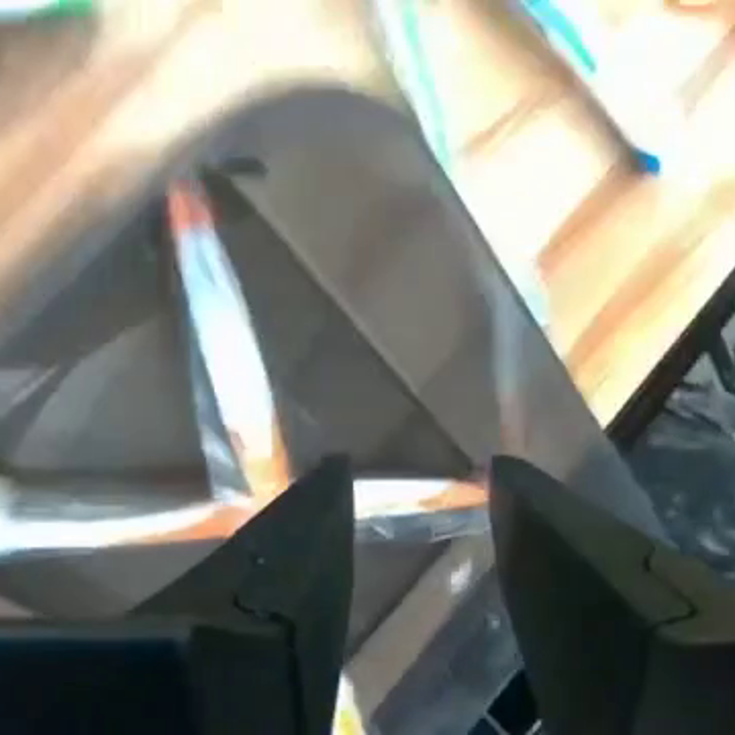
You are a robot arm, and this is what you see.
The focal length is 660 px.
| wrist-cam vertical offset from the gripper axis to the toothbrush located at [568, 31] | 86 mm up |
| the toothbrush located at [568, 31] left or right of hand | Right |
| end effector to the toothbrush located at [568, 31] axial | 133 mm |
